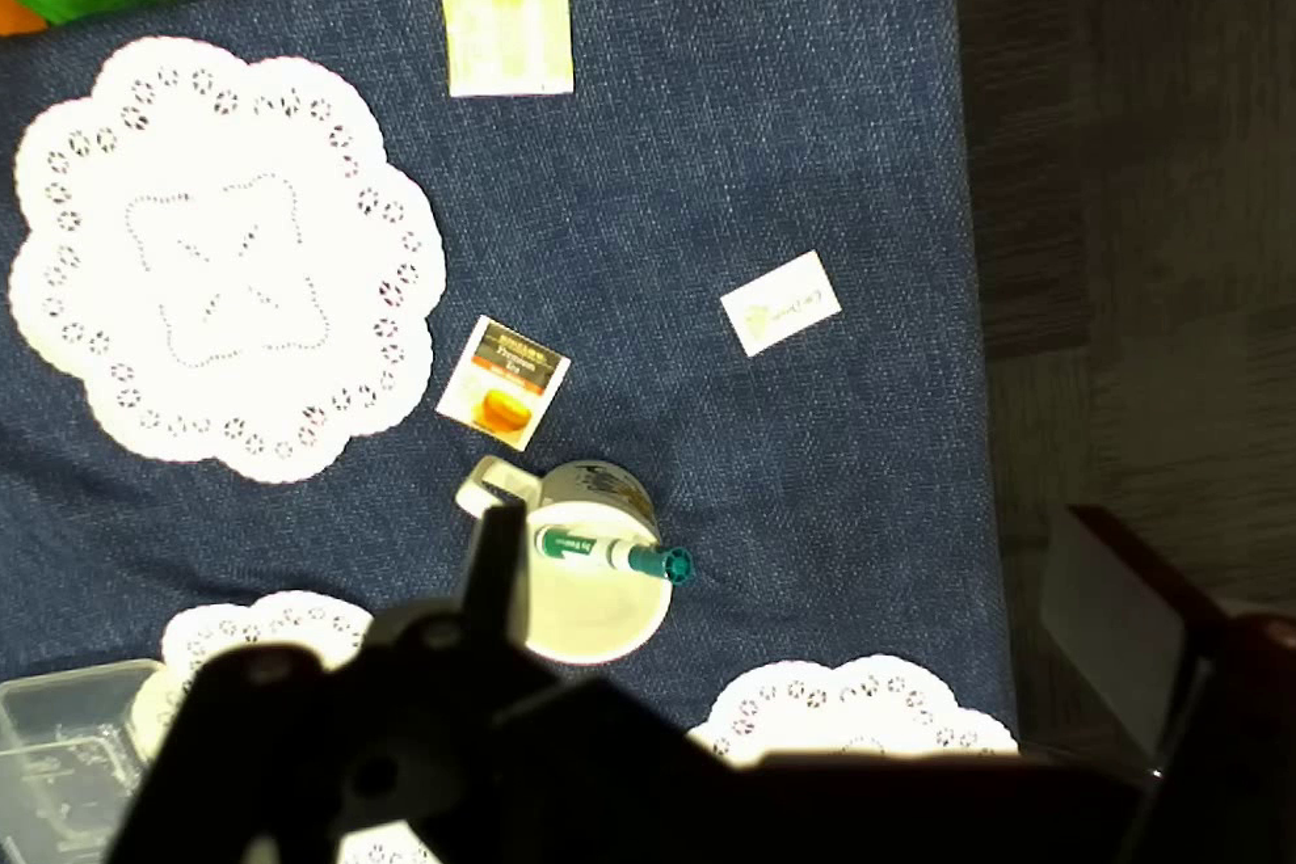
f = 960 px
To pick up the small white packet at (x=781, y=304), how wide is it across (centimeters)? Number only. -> 3.8
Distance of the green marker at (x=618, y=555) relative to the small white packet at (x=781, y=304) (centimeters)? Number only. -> 17.0
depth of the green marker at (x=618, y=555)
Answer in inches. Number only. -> 20.0
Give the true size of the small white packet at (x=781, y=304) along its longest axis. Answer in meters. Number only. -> 0.059
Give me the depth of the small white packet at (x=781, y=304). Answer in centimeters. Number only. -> 54.7
